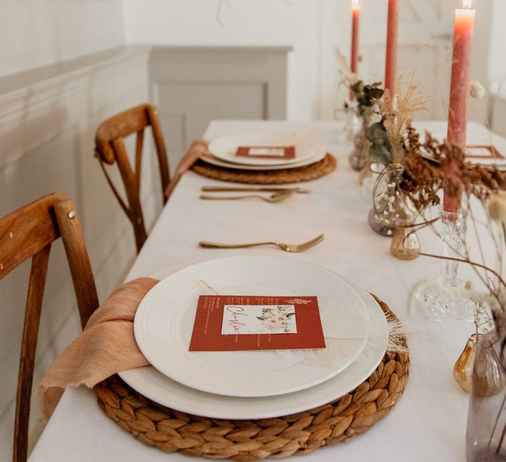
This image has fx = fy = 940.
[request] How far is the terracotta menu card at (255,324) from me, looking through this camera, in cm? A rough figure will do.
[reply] 109 cm
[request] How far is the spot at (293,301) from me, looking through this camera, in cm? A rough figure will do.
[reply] 114 cm
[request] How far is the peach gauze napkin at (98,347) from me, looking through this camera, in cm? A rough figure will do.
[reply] 102 cm
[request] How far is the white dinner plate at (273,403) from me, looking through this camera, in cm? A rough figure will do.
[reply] 95 cm
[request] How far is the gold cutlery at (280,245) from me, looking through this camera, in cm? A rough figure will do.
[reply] 139 cm
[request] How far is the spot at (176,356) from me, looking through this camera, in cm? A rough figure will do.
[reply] 102 cm
